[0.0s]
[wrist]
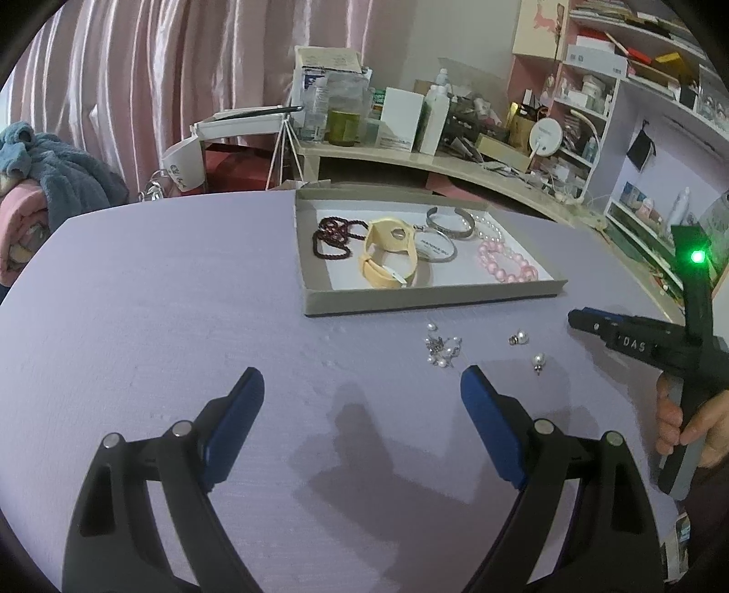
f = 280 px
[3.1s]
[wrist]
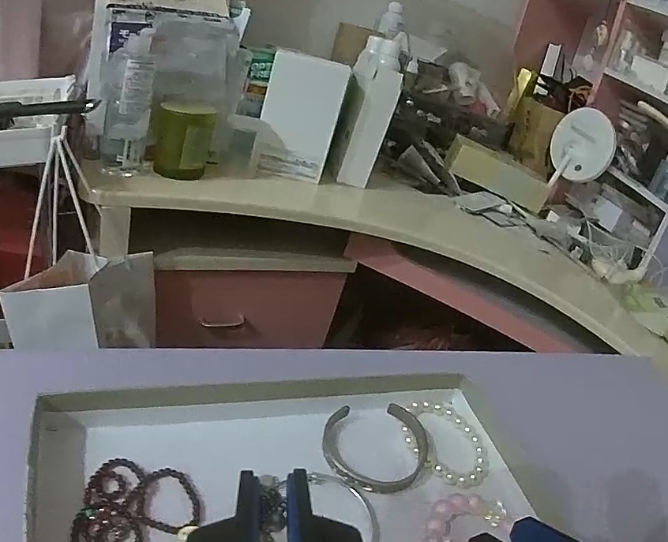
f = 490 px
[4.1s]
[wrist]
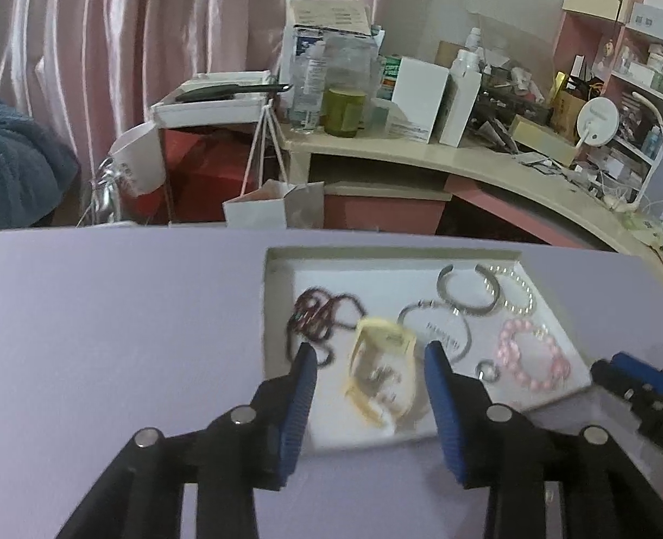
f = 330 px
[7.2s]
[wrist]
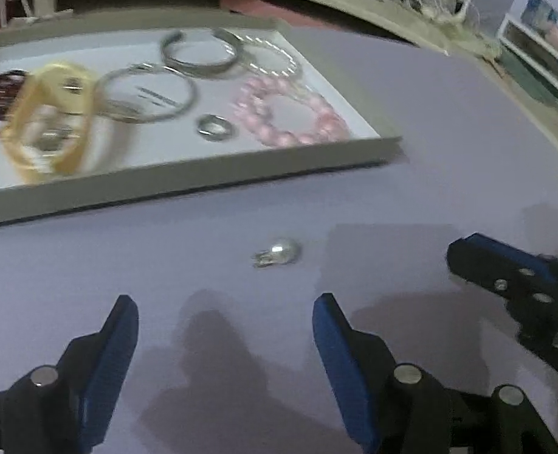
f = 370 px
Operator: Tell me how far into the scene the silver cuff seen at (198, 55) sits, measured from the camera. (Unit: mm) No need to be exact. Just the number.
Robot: 288
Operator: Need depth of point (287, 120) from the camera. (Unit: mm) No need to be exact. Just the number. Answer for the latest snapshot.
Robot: 260
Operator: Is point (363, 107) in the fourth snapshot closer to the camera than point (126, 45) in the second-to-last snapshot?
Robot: Yes.
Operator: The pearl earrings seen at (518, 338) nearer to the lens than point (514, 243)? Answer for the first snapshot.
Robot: Yes.
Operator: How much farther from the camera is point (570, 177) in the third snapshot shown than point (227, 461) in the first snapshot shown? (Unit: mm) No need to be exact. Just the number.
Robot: 668
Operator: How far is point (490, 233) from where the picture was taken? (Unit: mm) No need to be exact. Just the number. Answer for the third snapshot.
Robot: 760
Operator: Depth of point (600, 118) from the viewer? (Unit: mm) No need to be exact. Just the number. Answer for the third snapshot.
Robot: 676
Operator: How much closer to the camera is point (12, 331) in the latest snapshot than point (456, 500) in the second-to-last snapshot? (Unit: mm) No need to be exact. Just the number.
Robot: 55
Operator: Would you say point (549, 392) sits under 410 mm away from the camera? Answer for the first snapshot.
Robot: Yes.
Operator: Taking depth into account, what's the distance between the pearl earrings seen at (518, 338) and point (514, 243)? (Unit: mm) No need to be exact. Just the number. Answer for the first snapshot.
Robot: 192
